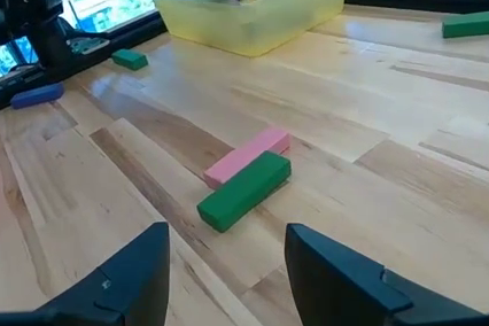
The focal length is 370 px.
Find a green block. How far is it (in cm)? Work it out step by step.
Position in the image: (256, 180)
Endpoints: (234, 176), (257, 203)
Apparent size = sqrt((257 - 234)^2 + (203 - 176)^2) = 35 px
True size ≈ 2.6 cm
Distance = focal length * true size / apparent size = 370 * 2.6 / 35 = 27.5 cm
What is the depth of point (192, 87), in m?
0.448
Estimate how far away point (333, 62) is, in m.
0.408
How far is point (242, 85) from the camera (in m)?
0.420
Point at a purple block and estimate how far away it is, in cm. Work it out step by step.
Position in the image: (47, 93)
Endpoints: (10, 103), (64, 89)
Apparent size = sqrt((64 - 10)^2 + (103 - 89)^2) = 56 px
True size ≈ 8.1 cm
Distance = focal length * true size / apparent size = 370 * 8.1 / 56 = 53.5 cm
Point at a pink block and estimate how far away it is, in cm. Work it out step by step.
Position in the image: (271, 140)
Endpoints: (205, 178), (287, 133)
Apparent size = sqrt((287 - 205)^2 + (178 - 133)^2) = 94 px
True size ≈ 7.7 cm
Distance = focal length * true size / apparent size = 370 * 7.7 / 94 = 30.3 cm
